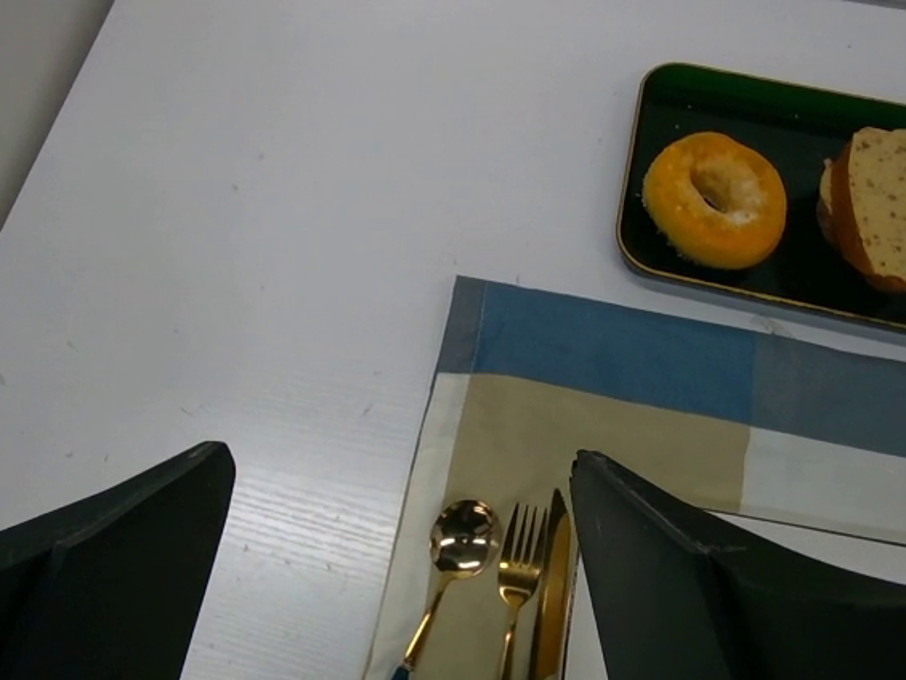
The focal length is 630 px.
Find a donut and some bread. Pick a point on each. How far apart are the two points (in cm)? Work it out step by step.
Donut: pixel (714, 196), depth ≈ 42.5 cm
Bread: pixel (884, 172), depth ≈ 39.7 cm
Difference across the image ≈ 9.6 cm
Depth difference = 42.5 - 39.7 = 2.8 cm
Straight-line distance = √(difference across the image² + depth difference²) = √(9.6² + 2.8²) = 10.0 cm
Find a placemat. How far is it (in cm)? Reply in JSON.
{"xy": [760, 425], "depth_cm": 38.8}
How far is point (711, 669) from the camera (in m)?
0.08
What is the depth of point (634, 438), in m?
0.39
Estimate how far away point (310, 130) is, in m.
0.47
